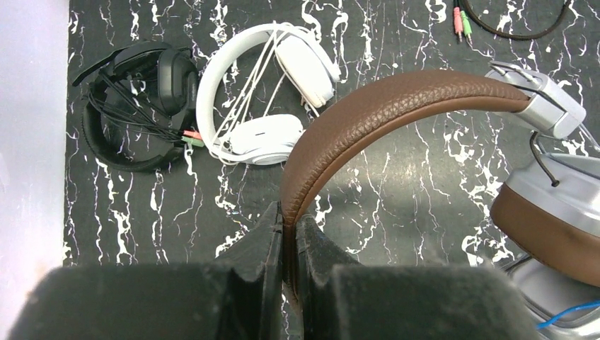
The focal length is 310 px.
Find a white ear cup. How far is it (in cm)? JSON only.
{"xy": [298, 59], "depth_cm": 34.9}
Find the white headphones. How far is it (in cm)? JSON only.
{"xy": [263, 137], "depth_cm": 34.8}
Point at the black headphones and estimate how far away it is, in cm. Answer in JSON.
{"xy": [148, 57], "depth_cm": 39.3}
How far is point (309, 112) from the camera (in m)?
0.420
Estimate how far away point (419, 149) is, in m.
0.395
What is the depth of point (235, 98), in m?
0.438
